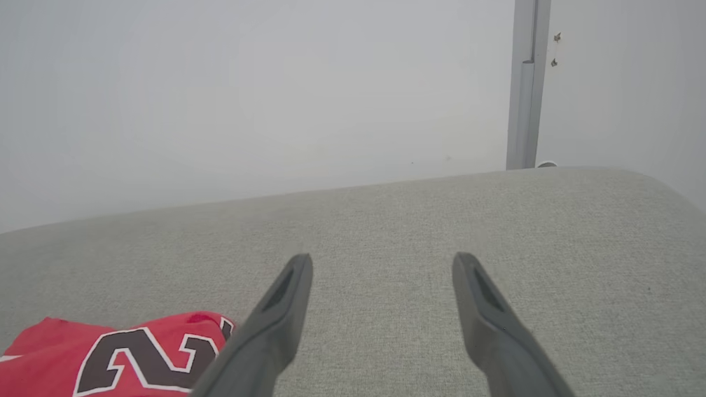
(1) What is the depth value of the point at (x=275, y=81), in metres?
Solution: 0.597
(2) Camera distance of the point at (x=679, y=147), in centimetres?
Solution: 64.4
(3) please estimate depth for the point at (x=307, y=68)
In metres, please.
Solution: 0.582
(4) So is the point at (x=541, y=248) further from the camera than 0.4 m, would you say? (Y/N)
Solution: N
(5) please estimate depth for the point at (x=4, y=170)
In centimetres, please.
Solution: 71.8
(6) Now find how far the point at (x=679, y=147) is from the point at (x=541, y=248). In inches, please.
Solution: 24.5
